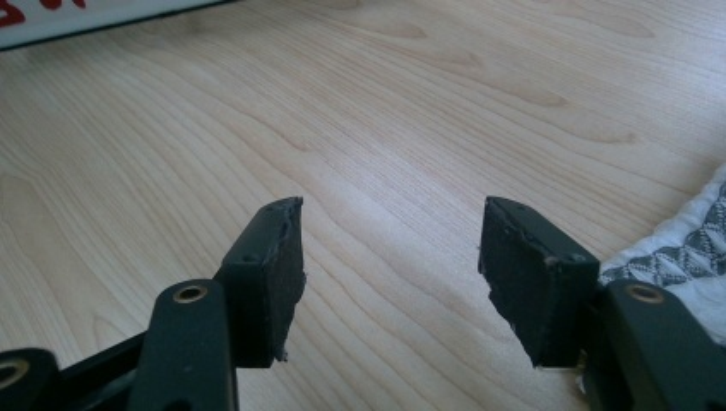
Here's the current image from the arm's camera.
Distance, the spot at pixel (692, 168) to the spot at pixel (199, 269) in cm? Digits only. -> 21.9
Estimate the camera's range to the spot at pixel (449, 72). In cm, please. Digits only. -> 19.4
How far back from the lens is the spot at pixel (598, 127) in cm? Digits only. -> 16.7
what is distance of the spot at pixel (641, 213) to the camera
In cm, please. Digits only. -> 14.9
From the camera's point of view, which is nearer: the spot at pixel (199, 269) or the spot at pixel (220, 86)? -> spot at pixel (199, 269)
How far off is the spot at pixel (692, 168) from whoever took this picture in cm? Digits only. -> 15.2
I'd like the distance from the camera to the spot at pixel (43, 256). In cm, please. Digits only. -> 19.6
